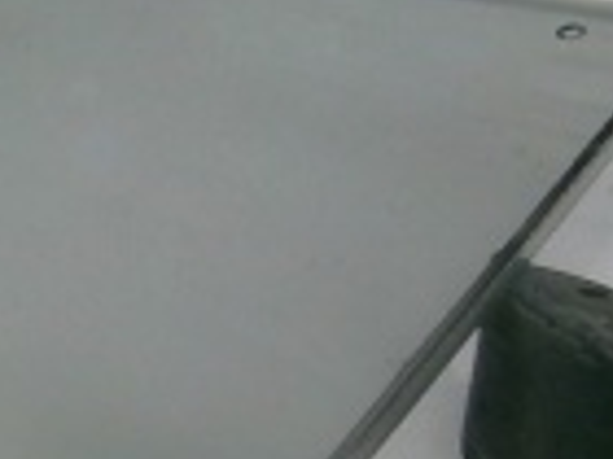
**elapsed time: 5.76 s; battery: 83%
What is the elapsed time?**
5.76 s

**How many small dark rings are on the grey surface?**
There is one small dark ring on the grey surface.

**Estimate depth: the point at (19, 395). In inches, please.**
I'd estimate 4.7 in.

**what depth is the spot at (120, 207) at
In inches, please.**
The depth is 5.6 in.

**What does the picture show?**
A blurry close view of a plain grey flat surface with a dark-edged border, a small ring near the top right, and a dark rounded object at the lower right.

